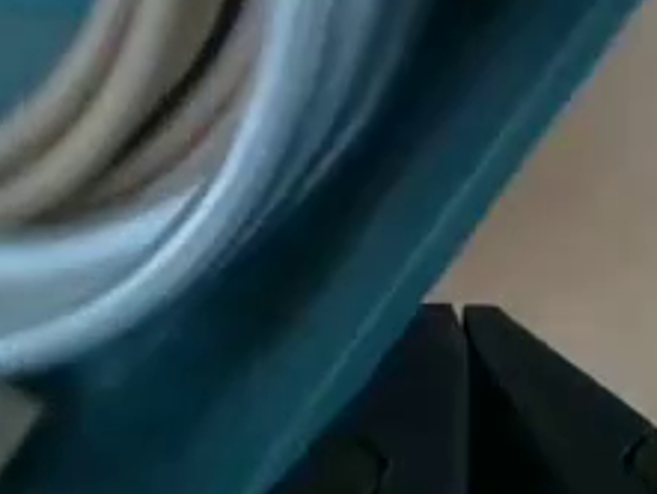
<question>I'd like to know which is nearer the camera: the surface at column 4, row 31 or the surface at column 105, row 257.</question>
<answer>surface at column 105, row 257</answer>
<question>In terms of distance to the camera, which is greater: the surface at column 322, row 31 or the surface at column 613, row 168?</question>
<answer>surface at column 613, row 168</answer>
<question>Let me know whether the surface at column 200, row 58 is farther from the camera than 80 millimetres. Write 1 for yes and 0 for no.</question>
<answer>1</answer>
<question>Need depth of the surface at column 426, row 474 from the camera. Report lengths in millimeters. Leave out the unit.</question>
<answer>69</answer>
